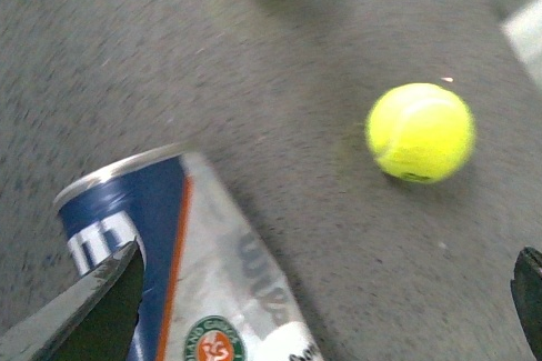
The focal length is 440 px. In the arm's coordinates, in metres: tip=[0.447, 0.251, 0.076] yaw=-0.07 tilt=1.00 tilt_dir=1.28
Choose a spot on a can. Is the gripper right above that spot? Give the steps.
Can: pixel (224, 348)
Going straight down, the gripper lands at: (220, 307)
Offset right in the picture ≈ 0.003 m
Offset up in the picture ≈ -0.016 m
Picture right, in the arm's axes = (cos(yaw), sin(yaw)) = (cos(-0.07), sin(-0.07)) = (0.998, -0.070)
Picture up, in the arm's axes = (-sin(yaw), cos(yaw)) = (0.070, 0.998)
Move = offset right * picture right + offset up * picture up = 0.003 * (0.998, -0.070) + (-0.016) * (0.070, 0.998) = (0.002, -0.016) m
Target = tip + move = (0.447, 0.251) + (0.002, -0.016) = (0.449, 0.235) m
Length of the move = sqrt(0.002^2 + (-0.016)^2) = 0.016 m
Lined up (within 0.02 m)? 0.016 < 0.02, so yes
